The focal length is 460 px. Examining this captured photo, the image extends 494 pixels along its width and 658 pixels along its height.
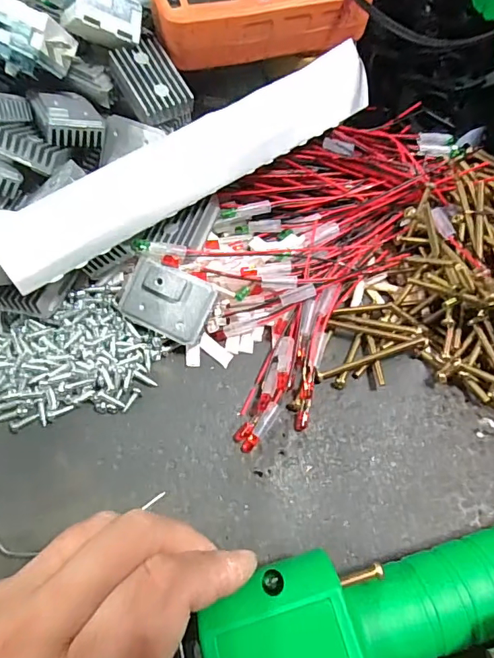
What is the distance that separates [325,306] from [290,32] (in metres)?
0.17

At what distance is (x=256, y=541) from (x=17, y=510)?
0.355 feet

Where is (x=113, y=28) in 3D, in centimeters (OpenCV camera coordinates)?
(-7.3, -16.3, 25.4)

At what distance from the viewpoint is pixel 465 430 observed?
0.23 meters

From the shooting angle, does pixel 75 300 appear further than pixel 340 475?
Yes

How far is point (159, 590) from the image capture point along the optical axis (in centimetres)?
13.7

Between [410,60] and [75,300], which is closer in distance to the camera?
[75,300]

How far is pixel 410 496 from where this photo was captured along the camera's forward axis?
21.3 cm

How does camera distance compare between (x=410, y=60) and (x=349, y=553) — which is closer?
(x=349, y=553)

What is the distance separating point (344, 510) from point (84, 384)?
0.452 feet

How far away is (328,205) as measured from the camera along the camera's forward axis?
0.27 meters

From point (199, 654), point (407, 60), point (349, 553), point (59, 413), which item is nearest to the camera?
point (199, 654)

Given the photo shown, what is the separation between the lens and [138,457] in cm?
22.3

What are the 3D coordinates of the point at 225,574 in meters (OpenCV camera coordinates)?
(-0.007, 0.082, 0.155)

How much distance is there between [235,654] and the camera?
14.7 centimetres

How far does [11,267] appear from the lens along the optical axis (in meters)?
0.20

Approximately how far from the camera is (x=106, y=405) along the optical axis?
0.23m

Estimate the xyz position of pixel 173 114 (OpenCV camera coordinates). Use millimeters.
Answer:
(-43, -124, 269)

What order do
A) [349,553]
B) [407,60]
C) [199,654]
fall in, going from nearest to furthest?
[199,654] → [349,553] → [407,60]

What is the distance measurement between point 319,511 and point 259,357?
81 mm

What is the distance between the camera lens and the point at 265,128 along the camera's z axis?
25.1 cm

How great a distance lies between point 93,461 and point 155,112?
0.19 m
